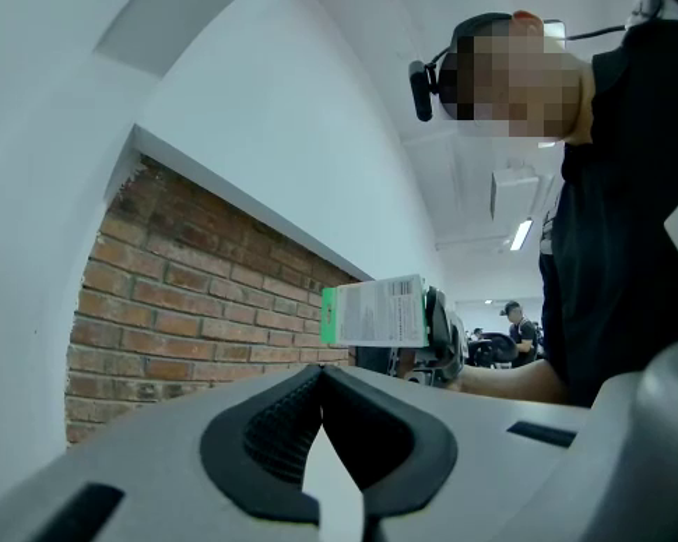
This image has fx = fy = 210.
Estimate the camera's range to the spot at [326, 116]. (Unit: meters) 0.804 m
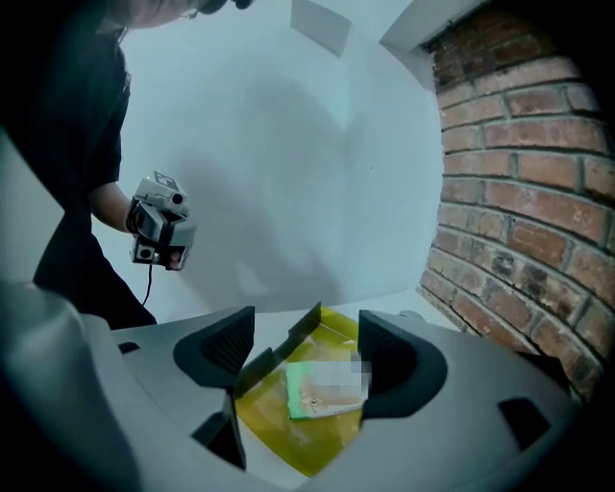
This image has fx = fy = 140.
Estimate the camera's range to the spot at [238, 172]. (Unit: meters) 0.243 m
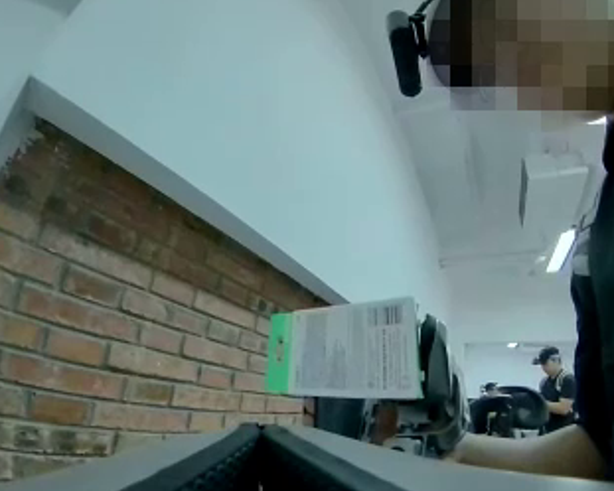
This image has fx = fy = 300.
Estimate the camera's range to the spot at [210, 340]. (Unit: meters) 0.692 m
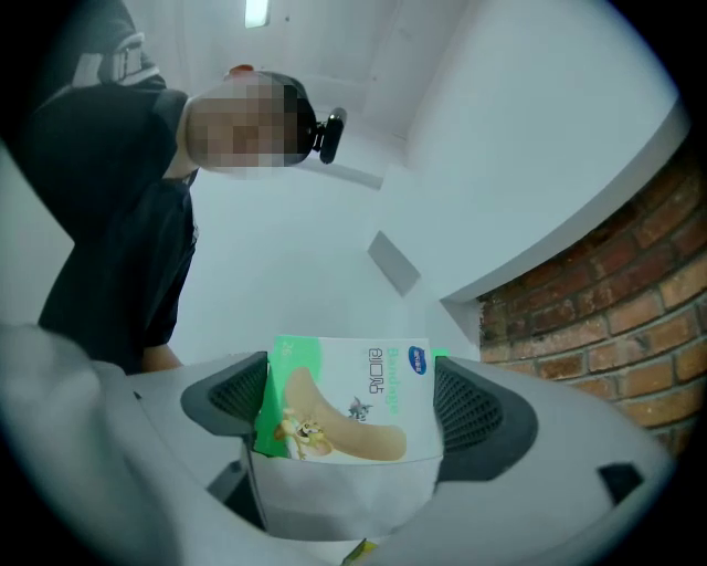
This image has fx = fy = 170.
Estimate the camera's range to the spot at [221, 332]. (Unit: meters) 0.460 m
